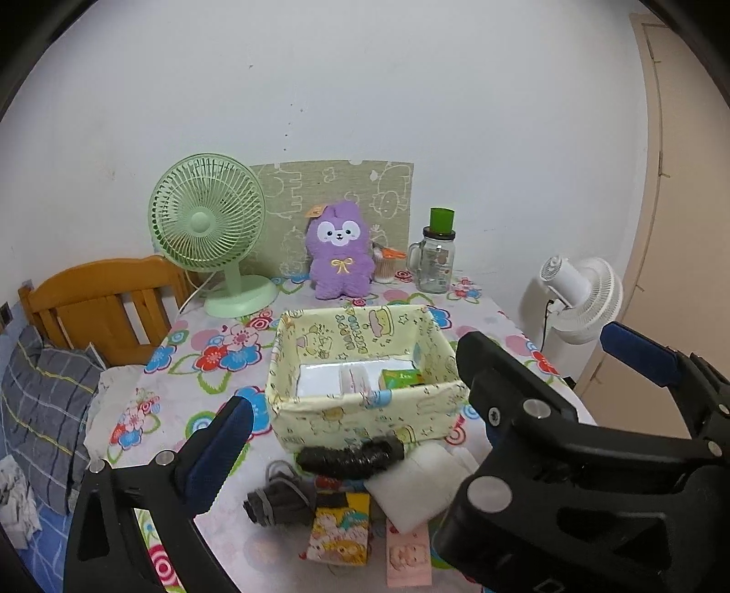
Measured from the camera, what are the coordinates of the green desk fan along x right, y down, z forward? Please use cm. (-25.9, -17.9, 37.1)
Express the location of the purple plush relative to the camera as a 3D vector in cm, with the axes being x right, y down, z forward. (-5.1, -10.2, 57.5)
